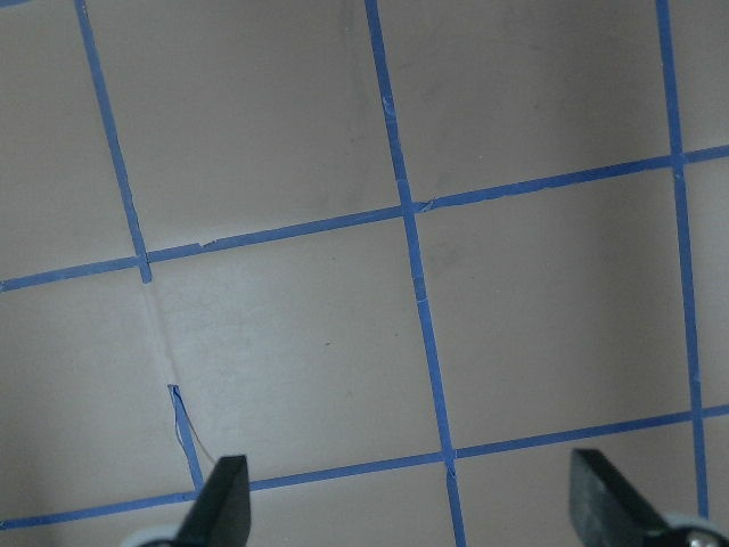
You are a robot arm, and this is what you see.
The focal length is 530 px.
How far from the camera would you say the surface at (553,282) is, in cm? 48.6
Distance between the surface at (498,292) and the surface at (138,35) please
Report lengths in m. 0.387
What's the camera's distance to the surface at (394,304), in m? 0.493
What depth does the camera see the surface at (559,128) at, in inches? 18.1
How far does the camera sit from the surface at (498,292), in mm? 488
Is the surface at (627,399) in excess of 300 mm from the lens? yes
